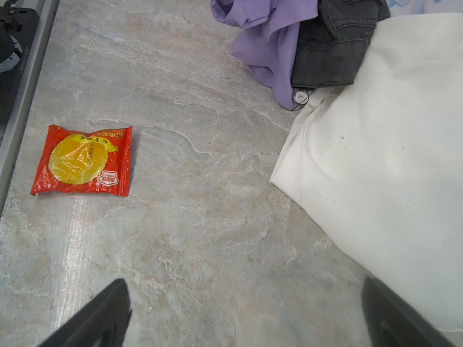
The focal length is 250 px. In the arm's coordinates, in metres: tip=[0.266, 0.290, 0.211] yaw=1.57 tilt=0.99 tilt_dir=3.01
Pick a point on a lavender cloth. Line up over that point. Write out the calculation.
Lavender cloth: at (266, 4)
Where the gripper would land: (207, 296)
Gap right in the picture ≈ 0.038 m
Gap up in the picture ≈ 0.278 m
Picture right, in the arm's axes = (cos(yaw), sin(yaw)) = (cos(1.57), sin(1.57)) = (0.001, 1.000)
Picture up, in the arm's axes = (-sin(yaw), cos(yaw)) = (-1.000, 0.001)
Move = gap right × picture right + gap up × picture up = 0.038 × (0.001, 1.000) + 0.278 × (-1.000, 0.001) = (-0.278, 0.038) m
New position = tip + move = (0.266, 0.290) + (-0.278, 0.038) = (-0.012, 0.328) m
Length of the move = √((-0.278)² + 0.038²) = 0.281 m
Already lined up (within 0.02 m)? 0.281 ≥ 0.02, so no
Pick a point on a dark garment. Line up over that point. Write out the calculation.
Dark garment: at (335, 36)
Where the gripper would land: (207, 296)
Gap right in the picture ≈ 0.138 m
Gap up in the picture ≈ 0.278 m
Picture right, in the arm's axes = (cos(yaw), sin(yaw)) = (cos(1.57), sin(1.57)) = (0.001, 1.000)
Picture up, in the arm's axes = (-sin(yaw), cos(yaw)) = (-1.000, 0.001)
Move = gap right × picture right + gap up × picture up = 0.138 × (0.001, 1.000) + 0.278 × (-1.000, 0.001) = (-0.278, 0.138) m
New position = tip + move = (0.266, 0.290) + (-0.278, 0.138) = (-0.012, 0.428) m
Length of the move = √((-0.278)² + 0.138²) = 0.310 m
Already lined up (within 0.02 m)? 0.310 ≥ 0.02, so no
